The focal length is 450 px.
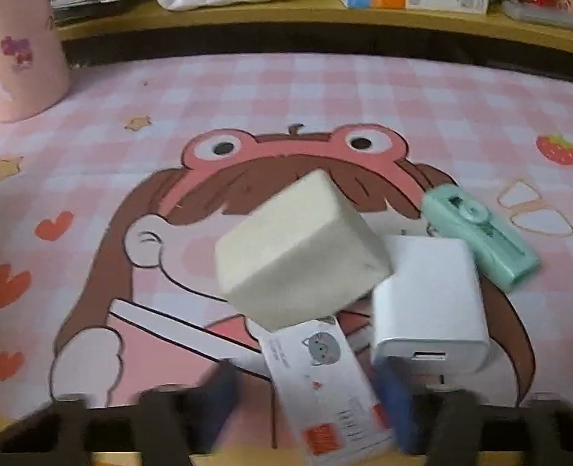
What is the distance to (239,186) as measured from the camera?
10.14 inches

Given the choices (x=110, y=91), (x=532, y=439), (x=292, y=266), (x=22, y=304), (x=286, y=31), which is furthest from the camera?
(x=286, y=31)

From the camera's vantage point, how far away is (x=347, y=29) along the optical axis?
0.408 m

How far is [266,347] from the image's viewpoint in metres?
0.165

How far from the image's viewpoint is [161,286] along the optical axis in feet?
0.674

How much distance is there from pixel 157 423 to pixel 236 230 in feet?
0.322

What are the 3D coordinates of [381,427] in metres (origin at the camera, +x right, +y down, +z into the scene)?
(0.031, 0.065, 0.137)

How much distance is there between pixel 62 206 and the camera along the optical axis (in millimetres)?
254

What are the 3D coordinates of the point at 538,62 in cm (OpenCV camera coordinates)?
(26.1, -18.5, 39.5)

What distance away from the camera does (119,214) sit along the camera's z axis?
0.245 m

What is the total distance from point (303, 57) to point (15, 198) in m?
0.274

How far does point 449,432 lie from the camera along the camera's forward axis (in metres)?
0.076

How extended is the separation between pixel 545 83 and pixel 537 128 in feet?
0.352

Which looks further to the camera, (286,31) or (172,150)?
(286,31)

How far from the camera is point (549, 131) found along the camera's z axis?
302 millimetres

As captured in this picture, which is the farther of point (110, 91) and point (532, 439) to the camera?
point (110, 91)

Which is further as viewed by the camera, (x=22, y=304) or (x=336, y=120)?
(x=336, y=120)

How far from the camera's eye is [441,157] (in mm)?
274

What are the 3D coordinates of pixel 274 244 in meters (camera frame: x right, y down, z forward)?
(-0.004, 0.004, 0.155)

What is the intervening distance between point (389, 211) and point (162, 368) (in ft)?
0.461

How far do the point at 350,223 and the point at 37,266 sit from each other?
0.566 ft

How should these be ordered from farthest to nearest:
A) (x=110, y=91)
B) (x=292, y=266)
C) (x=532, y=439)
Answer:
(x=110, y=91) → (x=292, y=266) → (x=532, y=439)

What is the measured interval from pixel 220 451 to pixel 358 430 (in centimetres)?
5.1
